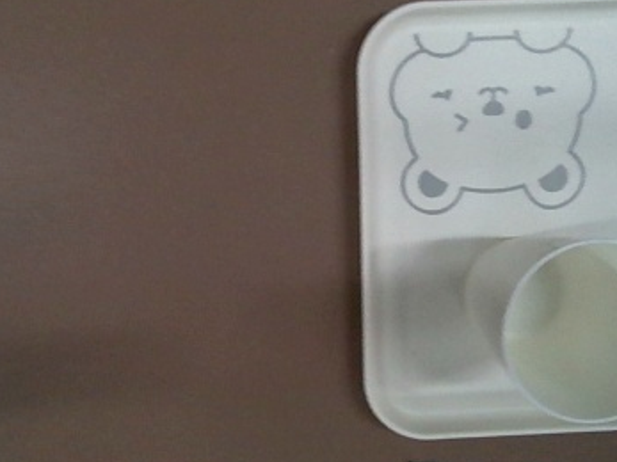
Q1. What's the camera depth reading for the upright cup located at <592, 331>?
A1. ~37.2 cm

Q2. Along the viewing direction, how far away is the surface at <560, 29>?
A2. ~35.4 cm

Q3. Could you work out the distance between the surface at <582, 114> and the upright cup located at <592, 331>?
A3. ~11.2 cm

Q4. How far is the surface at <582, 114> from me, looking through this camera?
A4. ~36.1 cm

